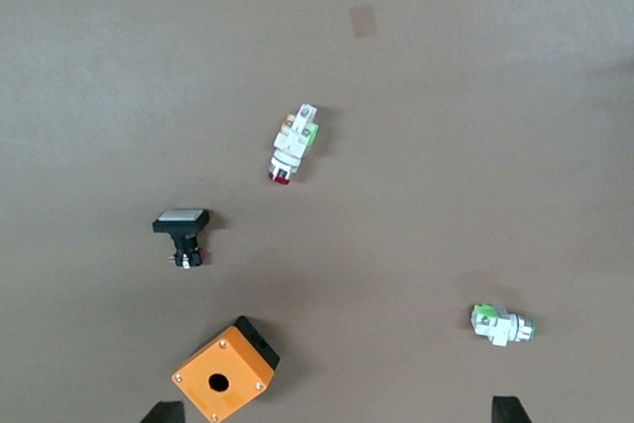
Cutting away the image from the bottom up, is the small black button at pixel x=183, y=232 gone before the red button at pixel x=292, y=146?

yes

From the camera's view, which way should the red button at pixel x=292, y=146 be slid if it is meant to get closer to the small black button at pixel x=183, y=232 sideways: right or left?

left

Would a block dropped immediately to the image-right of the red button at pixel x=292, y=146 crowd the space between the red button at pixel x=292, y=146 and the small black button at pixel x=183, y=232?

no

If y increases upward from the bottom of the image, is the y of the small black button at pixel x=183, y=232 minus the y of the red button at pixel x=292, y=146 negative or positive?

negative

